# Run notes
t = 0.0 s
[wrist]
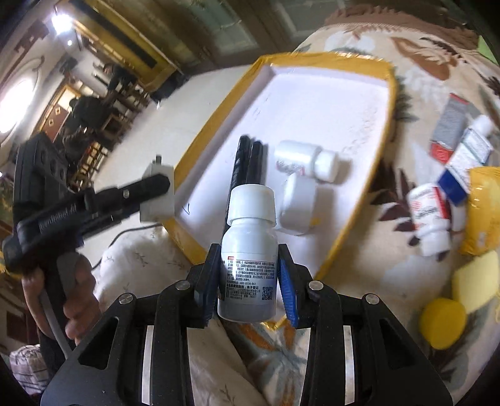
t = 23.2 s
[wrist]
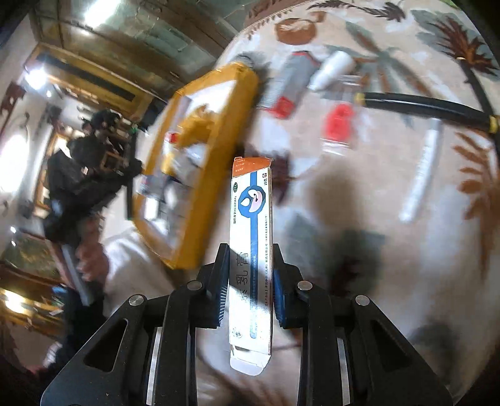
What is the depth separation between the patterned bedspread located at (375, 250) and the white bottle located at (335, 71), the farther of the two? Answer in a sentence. Along the optical axis, the white bottle located at (335, 71) lies beyond the patterned bedspread located at (375, 250) by 1.3 inches.
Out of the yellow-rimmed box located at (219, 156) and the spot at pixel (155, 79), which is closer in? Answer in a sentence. Depth-wise, of the yellow-rimmed box located at (219, 156) and the spot at pixel (155, 79), the nearer is the yellow-rimmed box located at (219, 156).
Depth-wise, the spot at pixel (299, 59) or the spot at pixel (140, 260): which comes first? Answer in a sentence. Comparing how far the spot at pixel (299, 59) and the spot at pixel (140, 260) are from the camera, the nearer is the spot at pixel (299, 59).
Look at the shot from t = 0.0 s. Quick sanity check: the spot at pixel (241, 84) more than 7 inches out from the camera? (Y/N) Y
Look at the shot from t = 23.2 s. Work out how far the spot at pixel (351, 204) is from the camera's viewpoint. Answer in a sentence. The spot at pixel (351, 204) is at a depth of 5.5 inches.
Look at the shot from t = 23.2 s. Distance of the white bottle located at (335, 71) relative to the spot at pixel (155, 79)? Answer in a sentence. The real-world distance between the spot at pixel (155, 79) and the white bottle located at (335, 71) is approximately 95.2 inches.
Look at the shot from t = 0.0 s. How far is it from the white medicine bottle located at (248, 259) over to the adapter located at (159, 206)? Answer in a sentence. The white medicine bottle located at (248, 259) and the adapter located at (159, 206) are 3.9 inches apart.
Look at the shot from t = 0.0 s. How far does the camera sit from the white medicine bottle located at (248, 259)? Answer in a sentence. The distance between the camera and the white medicine bottle located at (248, 259) comes out to 3.8 inches.
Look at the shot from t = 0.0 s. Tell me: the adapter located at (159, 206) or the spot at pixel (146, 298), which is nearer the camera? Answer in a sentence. Depth-wise, of the adapter located at (159, 206) and the spot at pixel (146, 298), the nearer is the spot at pixel (146, 298).
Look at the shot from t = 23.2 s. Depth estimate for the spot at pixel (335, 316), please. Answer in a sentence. The z-distance from the camera to the spot at pixel (335, 316) is 2.4 inches.
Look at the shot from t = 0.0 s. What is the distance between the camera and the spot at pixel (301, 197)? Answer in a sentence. The spot at pixel (301, 197) appears at a camera distance of 5.9 inches.
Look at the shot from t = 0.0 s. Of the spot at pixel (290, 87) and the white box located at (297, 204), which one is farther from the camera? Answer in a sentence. Comparing the spot at pixel (290, 87) and the white box located at (297, 204), the more distant object is the spot at pixel (290, 87).
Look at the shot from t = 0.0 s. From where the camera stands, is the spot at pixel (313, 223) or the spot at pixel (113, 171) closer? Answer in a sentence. When the spot at pixel (313, 223) and the spot at pixel (113, 171) are compared by distance to the camera, the closer is the spot at pixel (313, 223).
